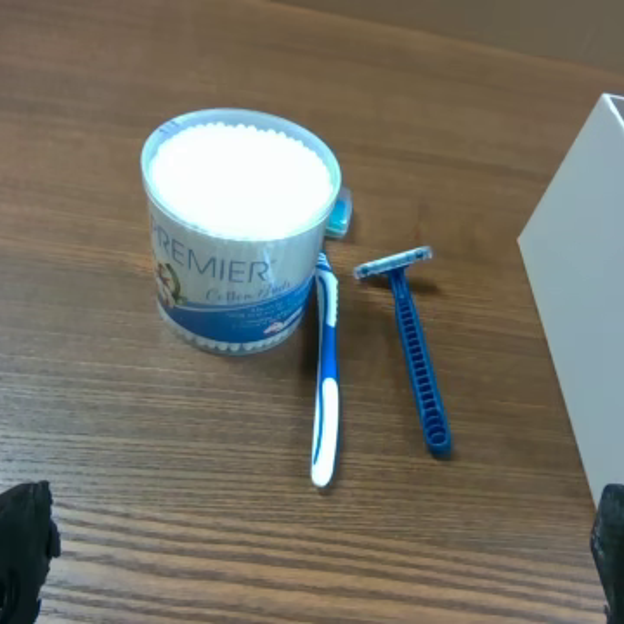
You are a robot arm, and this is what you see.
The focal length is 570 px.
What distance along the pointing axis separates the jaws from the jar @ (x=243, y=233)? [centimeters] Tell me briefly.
The along-axis distance from the fingertips to the jar @ (x=243, y=233) works out to 13cm.
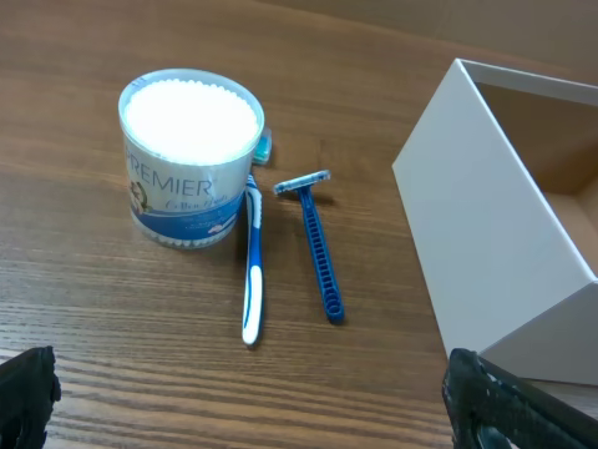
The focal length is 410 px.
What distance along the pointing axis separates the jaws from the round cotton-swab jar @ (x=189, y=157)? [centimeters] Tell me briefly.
The along-axis distance from the fingertips to the round cotton-swab jar @ (x=189, y=157) works out to 13cm.
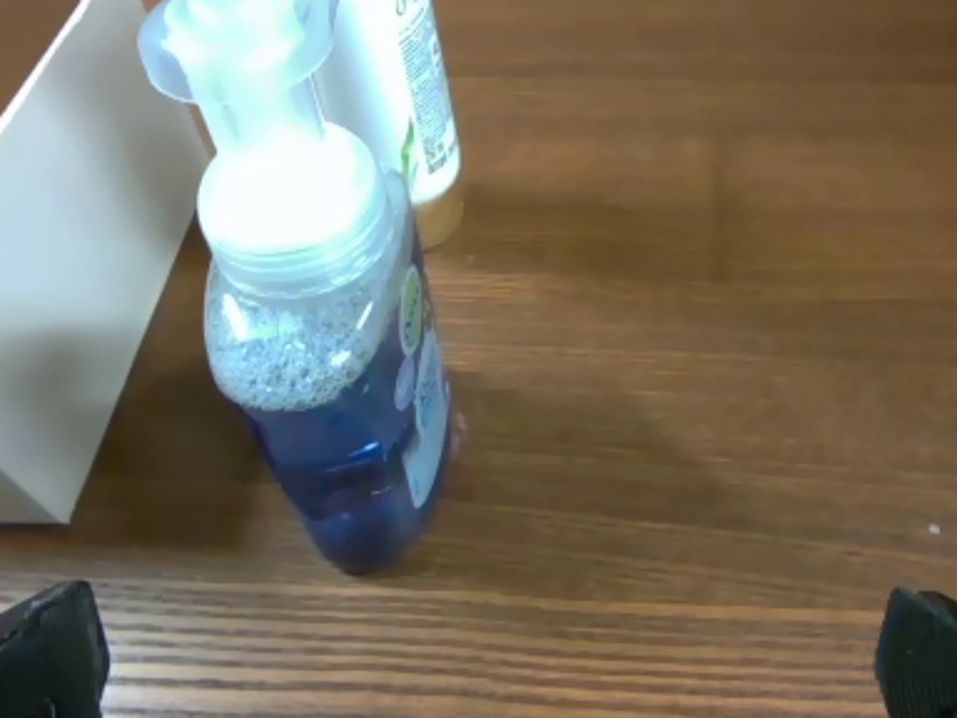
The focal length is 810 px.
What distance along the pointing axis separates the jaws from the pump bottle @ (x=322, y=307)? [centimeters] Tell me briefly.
The along-axis distance from the fingertips to the pump bottle @ (x=322, y=307) works out to 9cm.
